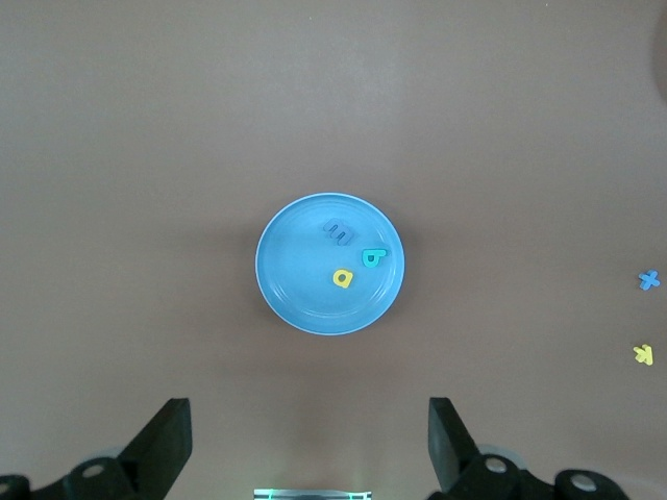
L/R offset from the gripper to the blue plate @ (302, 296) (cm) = left: 3.8
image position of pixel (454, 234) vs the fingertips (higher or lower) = higher
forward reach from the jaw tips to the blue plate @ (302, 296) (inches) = 15.6
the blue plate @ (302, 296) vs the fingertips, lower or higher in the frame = higher
